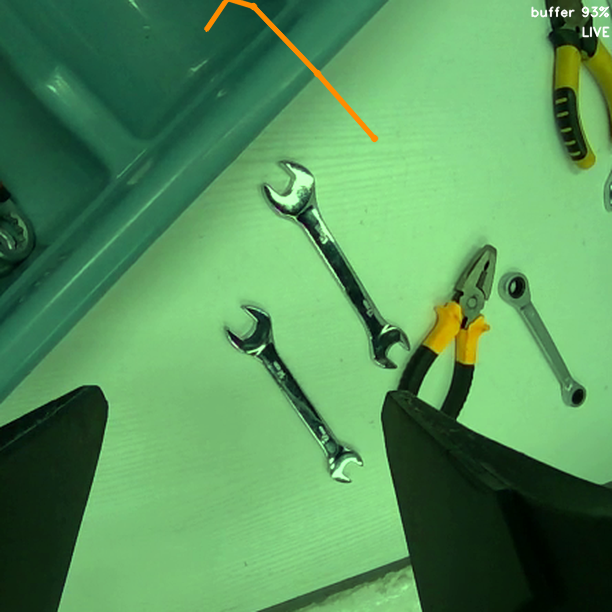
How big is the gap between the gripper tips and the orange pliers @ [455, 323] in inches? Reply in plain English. The orange pliers @ [455, 323] is 10.2 inches away.
